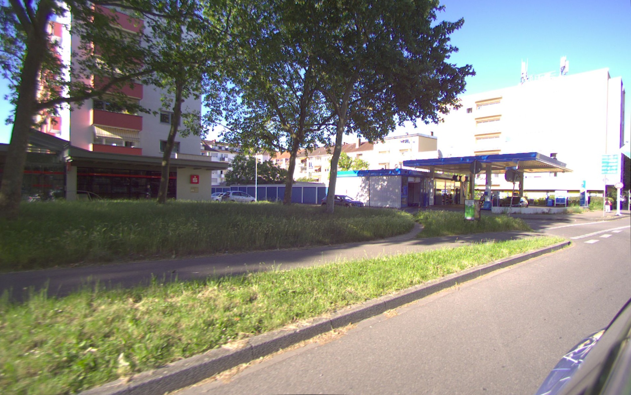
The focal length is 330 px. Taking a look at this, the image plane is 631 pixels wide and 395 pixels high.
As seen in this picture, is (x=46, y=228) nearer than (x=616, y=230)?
Yes

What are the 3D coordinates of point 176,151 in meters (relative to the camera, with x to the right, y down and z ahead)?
(-12.67, -3.81, 30.64)

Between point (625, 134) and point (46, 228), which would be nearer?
point (46, 228)

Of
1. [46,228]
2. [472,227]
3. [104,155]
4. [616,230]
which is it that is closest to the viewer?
[46,228]

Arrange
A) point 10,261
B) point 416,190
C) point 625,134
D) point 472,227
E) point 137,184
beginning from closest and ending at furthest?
1. point 10,261
2. point 472,227
3. point 137,184
4. point 416,190
5. point 625,134

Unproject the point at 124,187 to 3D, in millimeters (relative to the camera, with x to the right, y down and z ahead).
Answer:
(-15945, -525, 27878)

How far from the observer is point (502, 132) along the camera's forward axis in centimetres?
5812

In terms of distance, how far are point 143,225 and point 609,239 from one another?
51.8ft

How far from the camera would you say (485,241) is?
921 centimetres

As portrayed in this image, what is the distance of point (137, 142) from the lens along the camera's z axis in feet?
99.1

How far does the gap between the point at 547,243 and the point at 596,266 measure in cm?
248

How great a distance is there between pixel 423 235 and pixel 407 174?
25784 millimetres

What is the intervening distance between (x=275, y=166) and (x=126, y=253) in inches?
2274

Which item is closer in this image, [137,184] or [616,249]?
[616,249]

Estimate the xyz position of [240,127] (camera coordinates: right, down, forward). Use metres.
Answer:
(-5.70, -5.15, 26.27)

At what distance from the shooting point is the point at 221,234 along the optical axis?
7.99m

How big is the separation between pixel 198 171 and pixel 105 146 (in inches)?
313

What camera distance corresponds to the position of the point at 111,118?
2753 centimetres

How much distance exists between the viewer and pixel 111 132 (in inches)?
1090

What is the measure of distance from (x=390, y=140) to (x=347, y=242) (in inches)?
2846

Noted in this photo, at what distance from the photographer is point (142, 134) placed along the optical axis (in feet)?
99.8

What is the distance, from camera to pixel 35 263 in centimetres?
561

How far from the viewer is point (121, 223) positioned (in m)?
8.44
